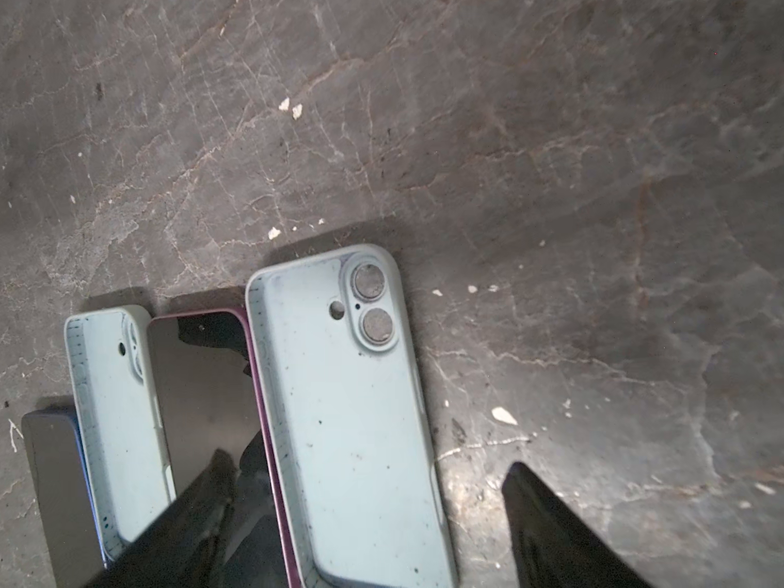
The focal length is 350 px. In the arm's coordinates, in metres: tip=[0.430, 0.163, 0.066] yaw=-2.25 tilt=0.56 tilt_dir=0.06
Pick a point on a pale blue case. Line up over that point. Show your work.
Pale blue case: at (348, 425)
Where the gripper would land: (414, 402)
Gap right in the image: about -0.031 m
Gap up in the image: about -0.015 m
Image right, in the arm's axes = (cos(yaw), sin(yaw)) = (cos(-2.25), sin(-2.25)) = (-0.628, -0.778)
Image up, in the arm's axes = (-sin(yaw), cos(yaw)) = (0.778, -0.628)
Move = gap right * image right + gap up * image up = -0.031 * (-0.628, -0.778) + (-0.015) * (0.778, -0.628) = (0.008, 0.034) m
Target = tip + move = (0.430, 0.163) + (0.008, 0.034) = (0.438, 0.197) m
Distance to move = sqrt(0.008^2 + 0.034^2) = 0.035 m
Lined up to begin with (within 0.02 m)? 0.035 >= 0.02, so no
